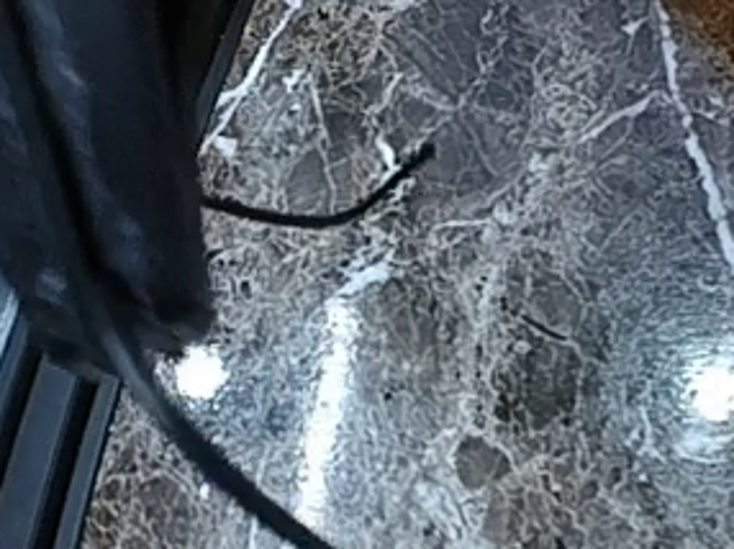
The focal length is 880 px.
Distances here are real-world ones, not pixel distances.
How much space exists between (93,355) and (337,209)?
253 millimetres

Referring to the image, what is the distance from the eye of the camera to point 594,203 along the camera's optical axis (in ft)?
0.976

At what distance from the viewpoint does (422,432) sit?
26.8 cm

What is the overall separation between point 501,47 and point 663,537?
20.7 cm

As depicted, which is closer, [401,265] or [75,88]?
[75,88]

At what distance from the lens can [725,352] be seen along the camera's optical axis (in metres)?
0.257

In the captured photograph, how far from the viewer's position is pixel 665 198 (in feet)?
0.958

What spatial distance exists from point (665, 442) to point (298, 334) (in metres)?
0.125

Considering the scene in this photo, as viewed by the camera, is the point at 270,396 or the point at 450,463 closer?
the point at 450,463

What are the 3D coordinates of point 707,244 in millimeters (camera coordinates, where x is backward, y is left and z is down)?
(-279, -113, -10)

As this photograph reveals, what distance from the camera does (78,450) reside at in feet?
0.961

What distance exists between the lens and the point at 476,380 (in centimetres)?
27.3

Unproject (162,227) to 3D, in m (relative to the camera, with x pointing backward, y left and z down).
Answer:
(-0.070, 0.017, -0.004)

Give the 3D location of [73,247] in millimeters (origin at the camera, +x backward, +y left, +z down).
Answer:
(-70, 24, -2)

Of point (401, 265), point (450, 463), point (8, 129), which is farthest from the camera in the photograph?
point (401, 265)

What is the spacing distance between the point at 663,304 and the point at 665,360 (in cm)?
2.0

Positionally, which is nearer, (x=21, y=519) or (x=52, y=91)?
(x=52, y=91)

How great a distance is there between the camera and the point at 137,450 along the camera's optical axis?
0.288m

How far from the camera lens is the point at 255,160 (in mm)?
346

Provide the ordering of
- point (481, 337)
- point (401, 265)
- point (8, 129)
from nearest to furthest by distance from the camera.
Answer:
1. point (8, 129)
2. point (481, 337)
3. point (401, 265)

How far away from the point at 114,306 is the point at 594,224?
0.244 meters

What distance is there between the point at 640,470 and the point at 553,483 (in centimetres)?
2.6

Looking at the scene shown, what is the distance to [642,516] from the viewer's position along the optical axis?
0.237 metres
